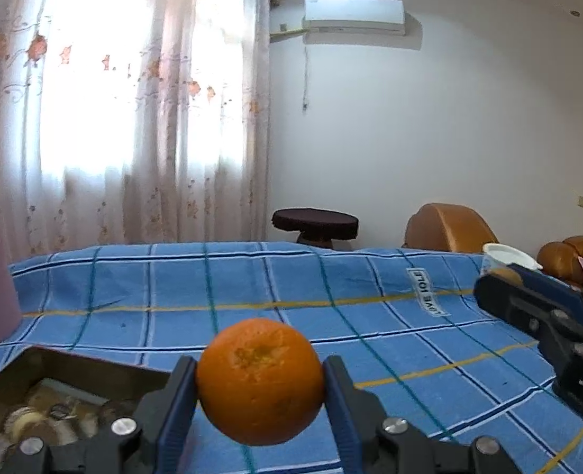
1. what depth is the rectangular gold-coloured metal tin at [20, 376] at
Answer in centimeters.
17.1 cm
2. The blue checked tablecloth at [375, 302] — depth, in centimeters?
43.4 cm
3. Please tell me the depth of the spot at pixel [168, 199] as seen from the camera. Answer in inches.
59.1 in
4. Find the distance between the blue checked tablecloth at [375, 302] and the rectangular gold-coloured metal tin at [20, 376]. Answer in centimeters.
42.3 cm
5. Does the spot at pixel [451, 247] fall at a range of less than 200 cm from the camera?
yes
